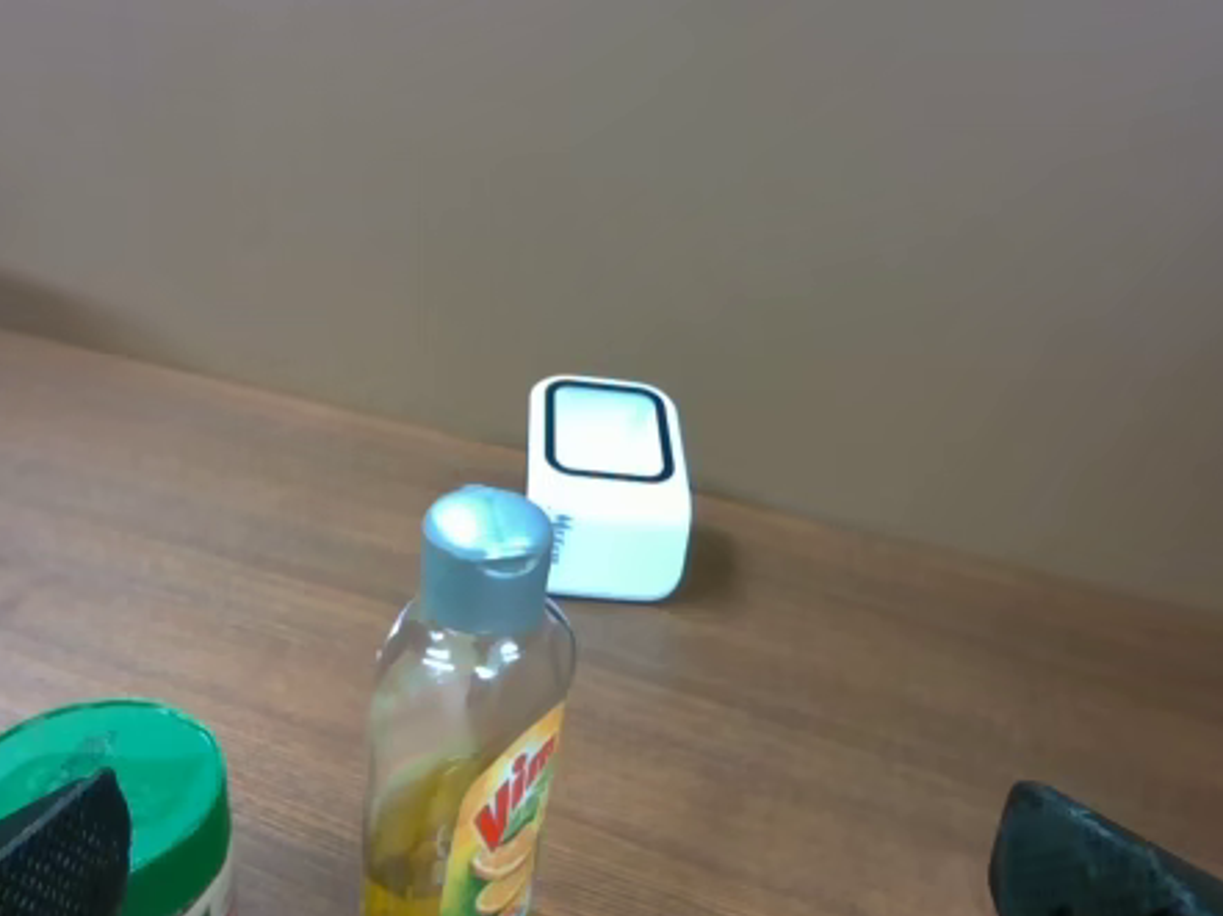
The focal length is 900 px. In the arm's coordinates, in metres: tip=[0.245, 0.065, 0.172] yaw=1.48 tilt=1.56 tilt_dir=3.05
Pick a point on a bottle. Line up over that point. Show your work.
Bottle: pixel (480, 646)
Going straight down, the gripper lands: below the image
Error right in the image ≈ -0.013 m
Error up in the image ≈ 0.103 m
Image right, in the arm's axes = (cos(yaw), sin(yaw)) = (cos(1.48), sin(1.48)) = (0.091, 0.996)
Image up, in the arm's axes = (-sin(yaw), cos(yaw)) = (-0.996, 0.091)
Move = error right × image right + error up × image up = -0.013 × (0.091, 0.996) + 0.103 × (-0.996, 0.091) = (-0.104, -0.004) m
Goal = tip + move = (0.245, 0.065) + (-0.104, -0.004) = (0.141, 0.061) m
Length of the move = √((-0.104)² + (-0.004)²) = 0.104 m
Already lined up (within 0.02 m)? 0.104 ≥ 0.02, so no
